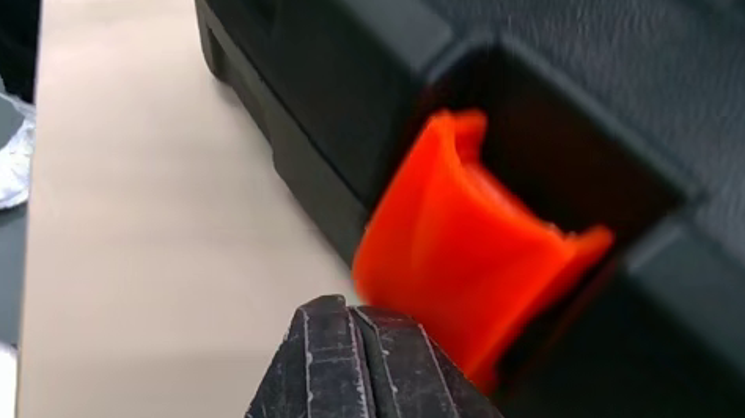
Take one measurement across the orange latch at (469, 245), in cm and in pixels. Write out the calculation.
Real size ≈ 2.9 cm
Opposite edges: (392, 181), (546, 310)
Apparent size = √((546 - 392)² + (310 - 181)²) = 201 px
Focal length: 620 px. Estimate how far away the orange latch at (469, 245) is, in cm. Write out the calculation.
Depth = focal length · real size / apparent size = 620 · 2.9 / 201 = 8.9 cm
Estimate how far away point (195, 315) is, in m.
0.14
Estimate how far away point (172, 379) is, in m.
0.14
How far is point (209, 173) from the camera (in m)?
0.17
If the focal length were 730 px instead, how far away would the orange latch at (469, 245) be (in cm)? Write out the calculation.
Depth = focal length · real size / apparent size = 730 · 2.9 / 201 = 10.5 cm
